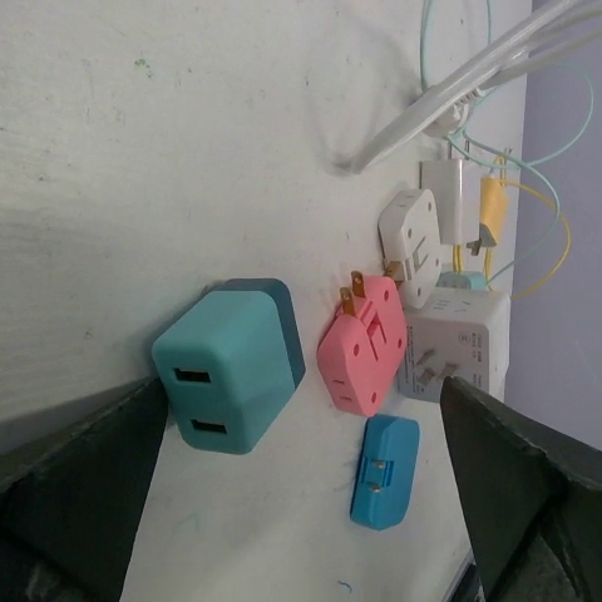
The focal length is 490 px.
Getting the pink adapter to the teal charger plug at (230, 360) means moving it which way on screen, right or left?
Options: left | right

left

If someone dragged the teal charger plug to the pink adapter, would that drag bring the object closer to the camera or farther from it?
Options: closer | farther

farther

